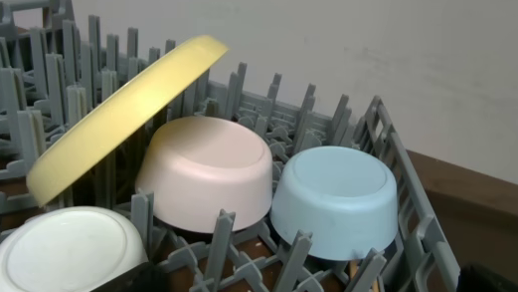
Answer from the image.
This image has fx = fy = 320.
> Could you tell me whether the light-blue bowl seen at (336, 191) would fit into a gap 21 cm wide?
Yep
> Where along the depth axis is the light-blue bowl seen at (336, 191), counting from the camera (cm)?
Approximately 25.1 cm
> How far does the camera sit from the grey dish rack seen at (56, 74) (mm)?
Approximately 324 mm
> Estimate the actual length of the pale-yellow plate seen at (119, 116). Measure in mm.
Approximately 156 mm
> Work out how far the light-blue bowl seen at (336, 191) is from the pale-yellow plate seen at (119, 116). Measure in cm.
Approximately 15.4 cm
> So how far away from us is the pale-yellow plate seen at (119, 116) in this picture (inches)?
Approximately 7.2 in
